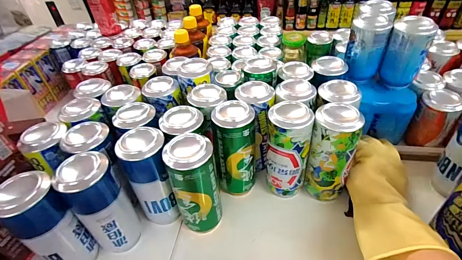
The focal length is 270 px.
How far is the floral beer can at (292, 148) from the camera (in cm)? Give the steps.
Edges: (291, 100), (286, 197)
Actual span ≈ 15.4 cm
Apparent span = √((291 - 286)² + (197 - 100)²) = 97 px
Distance from the camera = focal length · actual span / apparent span = 270 · 15.4 / 97 = 42.9 cm
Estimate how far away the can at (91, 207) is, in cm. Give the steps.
Edges: (67, 158), (136, 244)
Actual span ≈ 15.4 cm
Apparent span = √((136 - 67)² + (244 - 158)²) = 110 px
Distance from the camera = focal length · actual span / apparent span = 270 · 15.4 / 110 = 37.8 cm
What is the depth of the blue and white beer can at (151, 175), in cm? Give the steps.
Edges: (141, 126), (160, 224)
Actual span ≈ 14.9 cm
Apparent span = √((160 - 141)² + (224 - 126)²) = 100 px
Distance from the camera = focal length · actual span / apparent span = 270 · 14.9 / 100 = 40.2 cm
